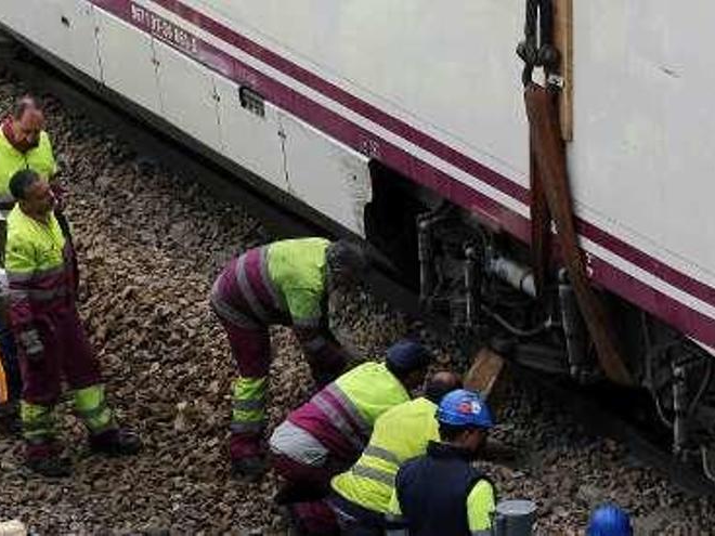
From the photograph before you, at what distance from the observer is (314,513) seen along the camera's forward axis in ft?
49.6

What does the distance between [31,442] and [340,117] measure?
207cm

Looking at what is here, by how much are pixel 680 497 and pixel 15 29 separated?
879 cm

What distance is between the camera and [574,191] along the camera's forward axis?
46.9ft

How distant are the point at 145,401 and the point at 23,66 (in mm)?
7257

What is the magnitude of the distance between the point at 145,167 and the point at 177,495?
6251mm

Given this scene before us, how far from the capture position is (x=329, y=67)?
16827 mm

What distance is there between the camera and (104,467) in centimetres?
1658

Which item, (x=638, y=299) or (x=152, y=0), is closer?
(x=638, y=299)

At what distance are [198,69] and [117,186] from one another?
2.85 metres

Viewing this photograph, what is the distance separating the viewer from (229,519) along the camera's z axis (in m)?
15.8

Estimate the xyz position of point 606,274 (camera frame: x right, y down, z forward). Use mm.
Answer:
(966, 25, 14309)

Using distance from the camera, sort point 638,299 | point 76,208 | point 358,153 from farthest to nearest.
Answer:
1. point 76,208
2. point 358,153
3. point 638,299

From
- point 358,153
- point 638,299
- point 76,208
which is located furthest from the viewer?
point 76,208

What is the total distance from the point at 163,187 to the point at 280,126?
3821 millimetres

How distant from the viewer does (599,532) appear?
40.0 feet

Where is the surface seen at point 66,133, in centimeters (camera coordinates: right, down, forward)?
(-182, -84, 2308)

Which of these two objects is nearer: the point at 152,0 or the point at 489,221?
the point at 489,221

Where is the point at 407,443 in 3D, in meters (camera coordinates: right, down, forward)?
(0.19, 0.65, 13.71)

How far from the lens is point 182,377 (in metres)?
17.8

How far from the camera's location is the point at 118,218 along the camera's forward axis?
2124 cm

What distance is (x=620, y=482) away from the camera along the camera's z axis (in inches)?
624

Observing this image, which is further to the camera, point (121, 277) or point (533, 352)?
point (121, 277)
